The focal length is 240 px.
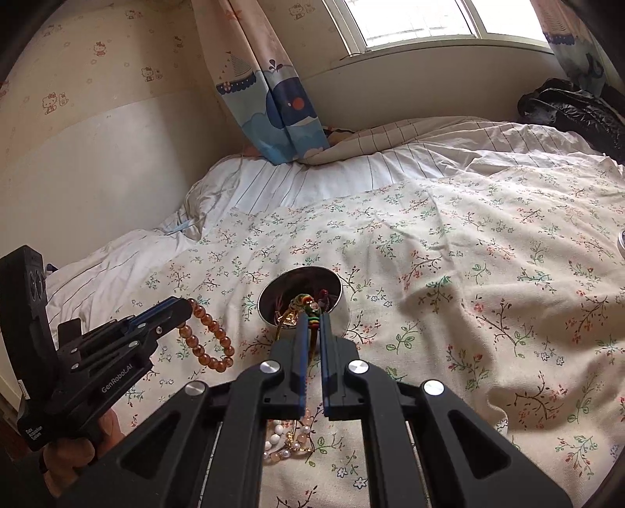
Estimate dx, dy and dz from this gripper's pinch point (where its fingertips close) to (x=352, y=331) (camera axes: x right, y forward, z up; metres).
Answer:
(0.042, 0.130, -0.041)

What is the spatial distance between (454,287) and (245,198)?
2.289 feet

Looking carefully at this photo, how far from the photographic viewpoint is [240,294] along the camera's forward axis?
14.38 inches

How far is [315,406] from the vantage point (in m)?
0.189

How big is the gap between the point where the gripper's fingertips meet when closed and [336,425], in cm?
10.7

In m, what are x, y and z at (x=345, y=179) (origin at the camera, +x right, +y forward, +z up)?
(0.096, 0.692, 0.250)

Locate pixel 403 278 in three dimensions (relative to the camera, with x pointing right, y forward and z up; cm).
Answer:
(10.7, 27.4, -1.9)

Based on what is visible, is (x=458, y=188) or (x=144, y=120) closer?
(x=458, y=188)

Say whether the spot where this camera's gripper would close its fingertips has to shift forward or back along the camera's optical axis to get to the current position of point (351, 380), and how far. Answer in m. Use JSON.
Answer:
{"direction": "back", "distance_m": 0.057}

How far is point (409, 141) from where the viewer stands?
729 millimetres

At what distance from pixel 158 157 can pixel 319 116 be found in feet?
2.472

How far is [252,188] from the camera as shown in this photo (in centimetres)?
78.7

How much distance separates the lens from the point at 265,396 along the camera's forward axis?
0.219ft

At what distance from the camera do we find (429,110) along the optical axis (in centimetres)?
79.2

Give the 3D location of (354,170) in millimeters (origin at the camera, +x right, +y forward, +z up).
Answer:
(130, 720, 292)

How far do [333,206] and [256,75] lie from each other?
2.382 feet

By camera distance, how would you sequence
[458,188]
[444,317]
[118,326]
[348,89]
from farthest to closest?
[348,89], [458,188], [444,317], [118,326]

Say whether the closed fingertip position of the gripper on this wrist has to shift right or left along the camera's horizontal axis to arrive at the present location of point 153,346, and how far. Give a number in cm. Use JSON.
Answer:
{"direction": "left", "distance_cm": 10.6}

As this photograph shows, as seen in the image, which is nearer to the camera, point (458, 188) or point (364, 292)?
point (364, 292)

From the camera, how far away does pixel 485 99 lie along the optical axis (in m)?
0.655

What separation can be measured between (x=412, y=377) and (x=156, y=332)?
0.207m

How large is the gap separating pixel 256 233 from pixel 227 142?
91.3 cm

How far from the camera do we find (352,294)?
0.303 metres

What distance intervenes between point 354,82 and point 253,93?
445mm

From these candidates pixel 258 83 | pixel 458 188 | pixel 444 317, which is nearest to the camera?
pixel 444 317

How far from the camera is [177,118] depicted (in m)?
0.862
